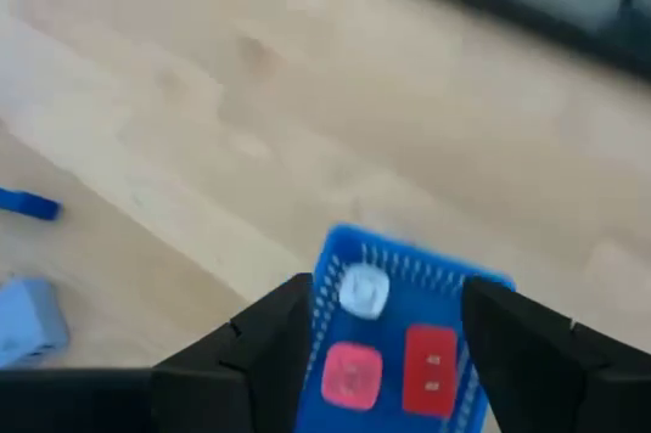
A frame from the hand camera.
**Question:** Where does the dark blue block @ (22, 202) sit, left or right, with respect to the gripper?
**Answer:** The dark blue block @ (22, 202)? left.

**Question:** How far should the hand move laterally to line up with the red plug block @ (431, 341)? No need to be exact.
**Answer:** 4 centimeters to the right, more or less.

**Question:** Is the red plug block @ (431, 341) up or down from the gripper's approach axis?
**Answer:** To aim directly at the red plug block @ (431, 341), the end effector must shift, in its own frame, down.

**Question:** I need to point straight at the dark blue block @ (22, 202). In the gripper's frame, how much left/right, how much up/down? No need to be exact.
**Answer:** Move 26 centimeters to the left and 4 centimeters down.

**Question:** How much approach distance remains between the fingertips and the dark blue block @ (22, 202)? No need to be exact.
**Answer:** 19 centimeters more.

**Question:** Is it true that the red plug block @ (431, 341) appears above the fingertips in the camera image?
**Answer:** No.

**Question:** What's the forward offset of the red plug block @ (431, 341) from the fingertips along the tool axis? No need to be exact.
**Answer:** 8 centimeters from the fingertips.

